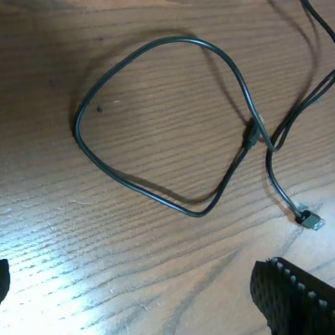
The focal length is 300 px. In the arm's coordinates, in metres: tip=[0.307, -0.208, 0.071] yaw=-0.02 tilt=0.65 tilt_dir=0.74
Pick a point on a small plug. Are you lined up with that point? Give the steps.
Small plug: pixel (310, 220)
Spot straight below the gripper: (59, 225)
Offset right in the picture: about 0.221 m
Offset up in the picture: about -0.016 m
Picture right, in the arm's axes = (cos(yaw), sin(yaw)) = (cos(-0.02), sin(-0.02)) = (1.000, -0.020)
Picture up, in the arm's axes = (-sin(yaw), cos(yaw)) = (0.020, 1.000)
Move = offset right * picture right + offset up * picture up = 0.221 * (1.000, -0.020) + (-0.016) * (0.020, 1.000) = (0.221, -0.020) m
New position = tip + move = (0.307, -0.208) + (0.221, -0.020) = (0.528, -0.228) m
Distance to move = sqrt(0.221^2 + (-0.020)^2) = 0.222 m
Lined up (within 0.02 m)? 0.222 >= 0.02, so no
